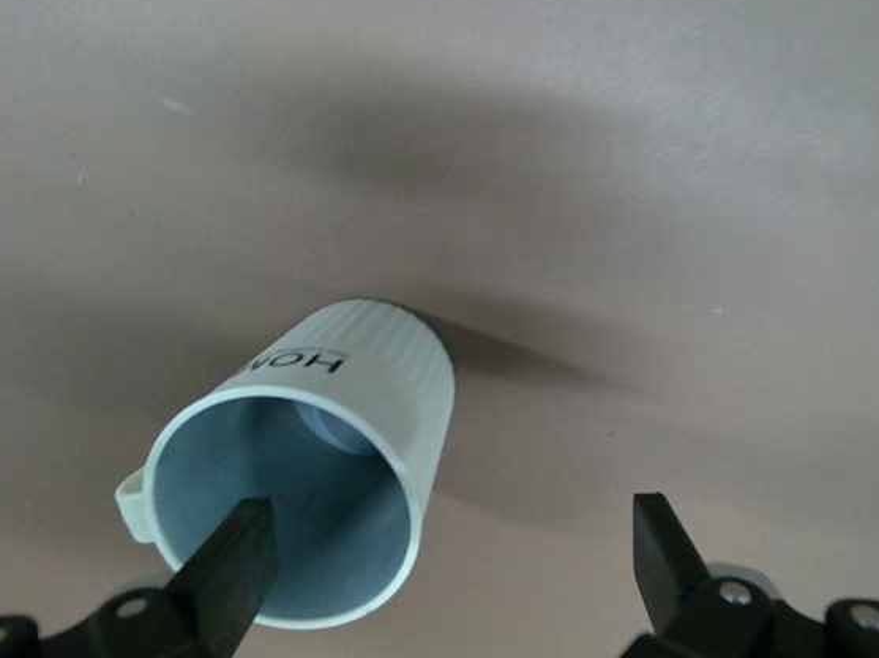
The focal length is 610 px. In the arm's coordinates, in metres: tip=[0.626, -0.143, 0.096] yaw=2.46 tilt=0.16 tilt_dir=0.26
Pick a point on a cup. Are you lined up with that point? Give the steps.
Cup: at (329, 428)
Going straight down, the gripper lands at: (489, 369)
Error right in the image ≈ -0.070 m
Error up in the image ≈ -0.028 m
Image right, in the arm's axes = (cos(yaw), sin(yaw)) = (cos(2.46), sin(2.46)) = (-0.777, 0.630)
Image up, in the arm's axes = (-sin(yaw), cos(yaw)) = (-0.630, -0.777)
Move = error right * image right + error up * image up = -0.070 * (-0.777, 0.630) + (-0.028) * (-0.630, -0.777) = (0.072, -0.022) m
Target = tip + move = (0.626, -0.143) + (0.072, -0.022) = (0.698, -0.165) m
Length of the move = sqrt(0.072^2 + (-0.022)^2) = 0.075 m
Lined up (within 0.02 m)? 0.075 >= 0.02, so no
